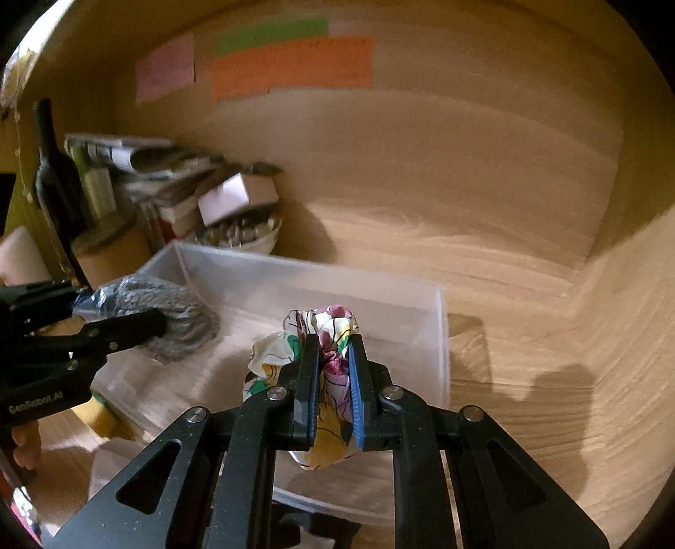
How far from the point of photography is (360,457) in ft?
0.495

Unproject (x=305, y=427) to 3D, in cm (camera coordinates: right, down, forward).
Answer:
(-0.8, 4.4, 6.9)

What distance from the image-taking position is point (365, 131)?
24.2 cm

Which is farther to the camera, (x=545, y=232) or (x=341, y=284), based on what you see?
(x=545, y=232)

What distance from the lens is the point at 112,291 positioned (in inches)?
4.83

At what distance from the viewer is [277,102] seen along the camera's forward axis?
0.800ft

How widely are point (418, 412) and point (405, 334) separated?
0.496ft

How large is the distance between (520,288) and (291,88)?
377 mm

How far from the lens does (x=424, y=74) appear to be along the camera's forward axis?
18.5 centimetres

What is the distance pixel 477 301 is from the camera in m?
0.272

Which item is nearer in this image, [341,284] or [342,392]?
[342,392]

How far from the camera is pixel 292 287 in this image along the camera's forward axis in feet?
0.713

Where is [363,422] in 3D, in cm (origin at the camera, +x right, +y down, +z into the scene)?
(1.0, 4.3, 7.1)

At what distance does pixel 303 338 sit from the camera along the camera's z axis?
0.430 ft

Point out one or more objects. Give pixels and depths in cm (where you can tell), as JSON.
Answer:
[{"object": "wooden shelf", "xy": [485, 262], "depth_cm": 28.5}, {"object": "dark wine bottle", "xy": [55, 178]}, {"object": "floral scrunchie", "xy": [325, 338], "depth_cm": 12.5}]

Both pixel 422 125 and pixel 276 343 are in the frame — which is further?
pixel 422 125

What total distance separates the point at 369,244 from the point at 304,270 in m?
0.145

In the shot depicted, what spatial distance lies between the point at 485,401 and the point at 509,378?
41 millimetres
